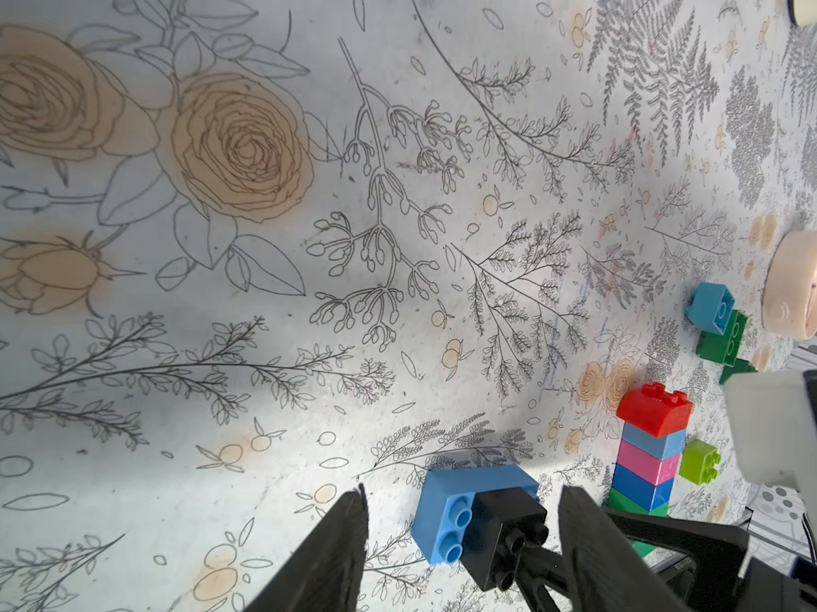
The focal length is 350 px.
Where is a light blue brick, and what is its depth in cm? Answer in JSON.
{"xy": [450, 489], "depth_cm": 15.8}
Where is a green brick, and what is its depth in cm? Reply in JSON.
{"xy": [715, 347], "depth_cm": 31.6}
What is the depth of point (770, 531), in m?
0.595
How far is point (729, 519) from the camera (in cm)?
52.1
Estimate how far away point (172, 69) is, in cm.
9.2
